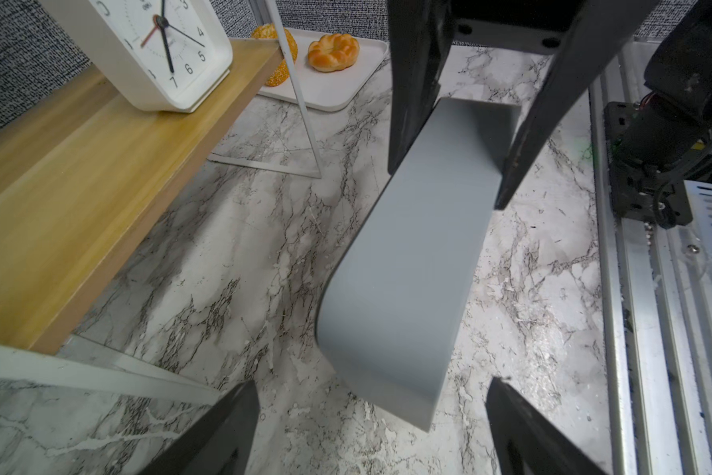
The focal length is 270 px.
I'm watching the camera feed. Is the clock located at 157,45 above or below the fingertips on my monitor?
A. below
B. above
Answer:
B
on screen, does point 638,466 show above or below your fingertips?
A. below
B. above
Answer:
A
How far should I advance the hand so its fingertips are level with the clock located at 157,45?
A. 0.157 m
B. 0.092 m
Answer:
A
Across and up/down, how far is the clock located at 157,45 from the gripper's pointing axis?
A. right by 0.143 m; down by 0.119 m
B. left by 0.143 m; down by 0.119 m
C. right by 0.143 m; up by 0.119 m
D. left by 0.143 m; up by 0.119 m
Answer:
D
